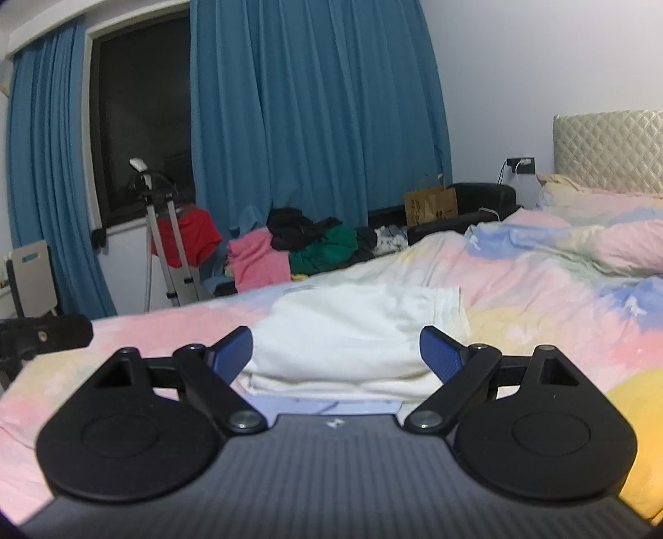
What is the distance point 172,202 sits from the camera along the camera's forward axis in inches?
53.08

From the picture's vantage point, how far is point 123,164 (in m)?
1.609

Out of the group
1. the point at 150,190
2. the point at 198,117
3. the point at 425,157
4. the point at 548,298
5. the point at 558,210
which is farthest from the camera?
the point at 425,157

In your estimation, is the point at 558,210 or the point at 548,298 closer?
the point at 548,298

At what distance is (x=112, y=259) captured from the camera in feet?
5.387

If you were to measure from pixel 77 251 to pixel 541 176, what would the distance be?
101.86 inches

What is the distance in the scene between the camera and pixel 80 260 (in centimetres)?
147.5

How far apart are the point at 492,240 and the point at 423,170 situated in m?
1.192

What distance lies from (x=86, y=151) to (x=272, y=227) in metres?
1.447

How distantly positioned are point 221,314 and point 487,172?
5.231 ft

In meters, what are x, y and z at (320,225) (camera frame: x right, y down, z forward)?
(-0.087, -0.184, 1.567)

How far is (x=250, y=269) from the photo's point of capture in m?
1.499

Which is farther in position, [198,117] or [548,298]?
[198,117]

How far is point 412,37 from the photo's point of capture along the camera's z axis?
164.7cm

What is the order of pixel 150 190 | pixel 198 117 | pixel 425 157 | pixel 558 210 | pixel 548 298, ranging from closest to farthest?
pixel 548 298, pixel 558 210, pixel 150 190, pixel 198 117, pixel 425 157

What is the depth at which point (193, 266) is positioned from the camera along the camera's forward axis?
1476 mm

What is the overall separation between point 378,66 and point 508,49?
853mm

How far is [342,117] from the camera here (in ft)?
5.732

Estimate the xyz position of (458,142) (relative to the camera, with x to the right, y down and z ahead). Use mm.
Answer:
(776, -770, 1774)

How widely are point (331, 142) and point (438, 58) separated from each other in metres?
0.963

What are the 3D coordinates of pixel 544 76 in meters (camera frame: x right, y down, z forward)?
(0.945, -0.849, 0.985)

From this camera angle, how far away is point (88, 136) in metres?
1.454
